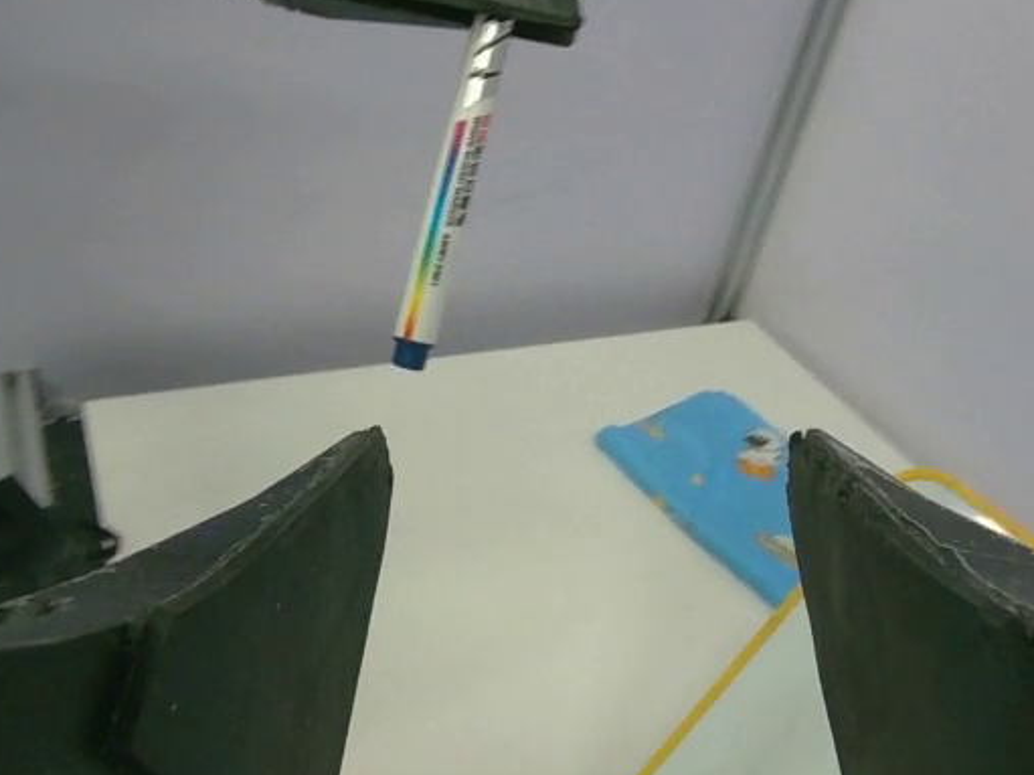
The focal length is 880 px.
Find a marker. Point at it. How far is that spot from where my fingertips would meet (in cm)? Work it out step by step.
Where the fingertips would meet: pixel (587, 445), depth ≈ 15.0 cm
Marker: pixel (490, 31), depth ≈ 21.9 cm
Ahead = object depth − fingertip depth = 21.9 − 15.0 = 6.9 cm
Right of the fingertips ≈ -2.5 cm
Down from the fingertips ≈ -9.6 cm
Total distance = √(ahead² + right² + down²) = √(6.9² + (-2.5)² + (-9.6)²) = 12.1 cm
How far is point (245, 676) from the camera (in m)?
0.086
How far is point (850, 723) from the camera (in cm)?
11.4
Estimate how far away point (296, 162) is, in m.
0.710
